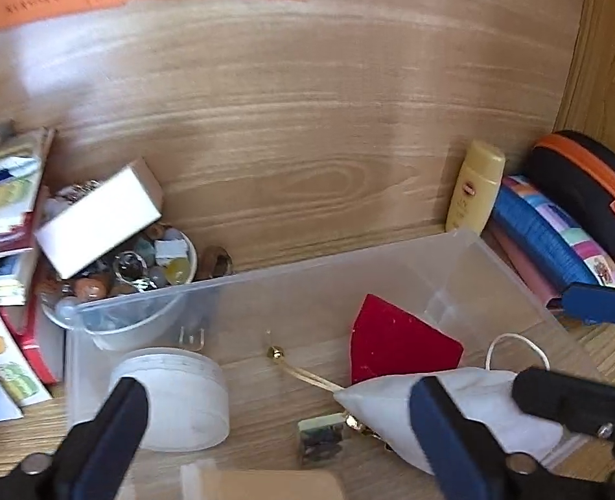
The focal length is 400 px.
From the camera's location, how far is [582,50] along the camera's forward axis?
0.319 metres

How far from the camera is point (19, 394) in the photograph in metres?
0.190

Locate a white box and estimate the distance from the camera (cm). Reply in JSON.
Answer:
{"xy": [99, 225], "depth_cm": 19.8}

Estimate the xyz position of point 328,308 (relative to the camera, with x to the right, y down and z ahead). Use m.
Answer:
(0.014, 0.037, 0.250)

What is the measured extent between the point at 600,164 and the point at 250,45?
320 millimetres

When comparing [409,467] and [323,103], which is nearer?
[409,467]

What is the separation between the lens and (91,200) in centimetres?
19.1

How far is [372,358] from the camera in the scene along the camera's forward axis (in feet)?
0.759

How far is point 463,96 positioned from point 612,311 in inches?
9.52

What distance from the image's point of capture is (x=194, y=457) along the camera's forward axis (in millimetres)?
196

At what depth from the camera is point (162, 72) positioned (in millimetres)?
229

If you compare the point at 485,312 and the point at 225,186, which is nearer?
the point at 485,312

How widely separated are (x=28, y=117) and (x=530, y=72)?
44.2 centimetres

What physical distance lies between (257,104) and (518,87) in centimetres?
27.0

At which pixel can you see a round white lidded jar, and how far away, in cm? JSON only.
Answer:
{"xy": [177, 397], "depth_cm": 16.6}

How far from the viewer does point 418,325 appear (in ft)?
0.776

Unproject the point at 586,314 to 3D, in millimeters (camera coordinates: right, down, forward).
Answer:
(151, 31, 173)

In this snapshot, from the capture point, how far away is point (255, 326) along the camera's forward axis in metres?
0.238

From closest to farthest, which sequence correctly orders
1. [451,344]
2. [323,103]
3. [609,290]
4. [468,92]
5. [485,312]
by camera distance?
[609,290]
[451,344]
[485,312]
[323,103]
[468,92]

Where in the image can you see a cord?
(277, 355)
